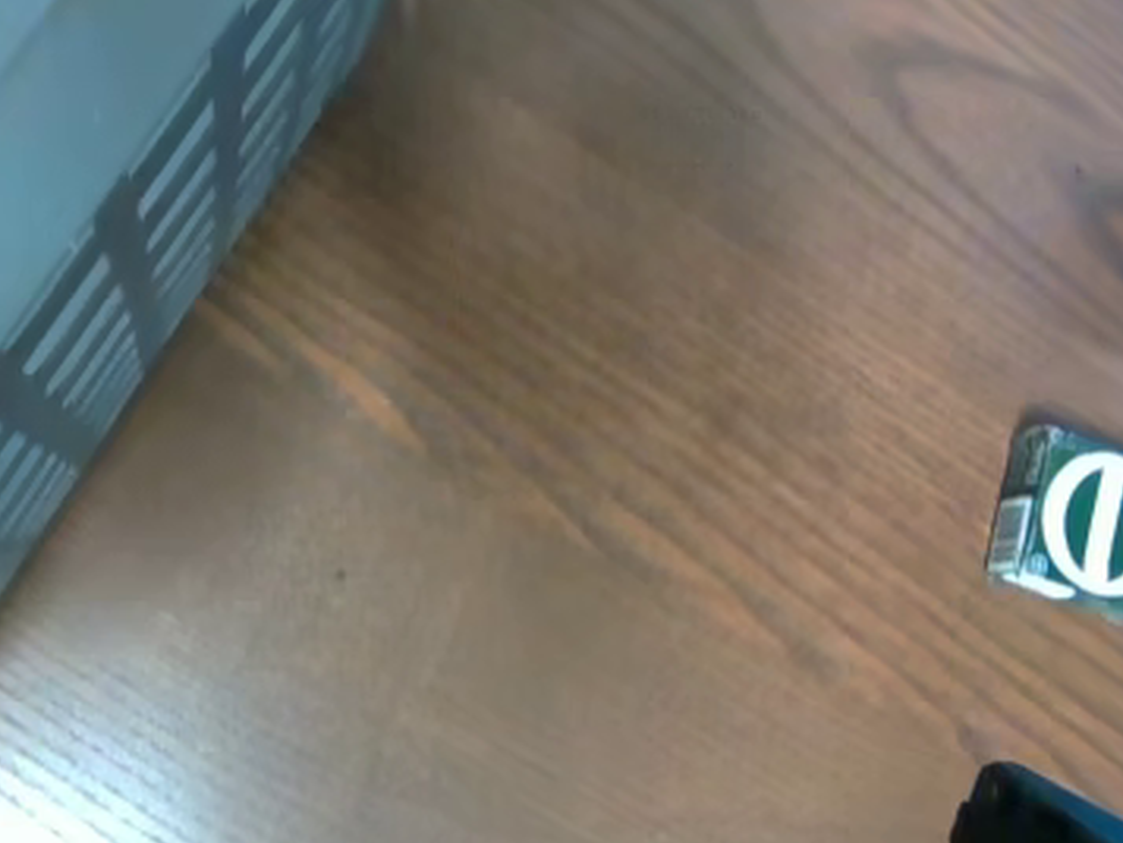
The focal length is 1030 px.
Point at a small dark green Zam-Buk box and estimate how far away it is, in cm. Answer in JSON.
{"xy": [1080, 552], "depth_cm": 40.2}
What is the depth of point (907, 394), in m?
0.425
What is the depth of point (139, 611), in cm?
36.5
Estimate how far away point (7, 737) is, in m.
0.352
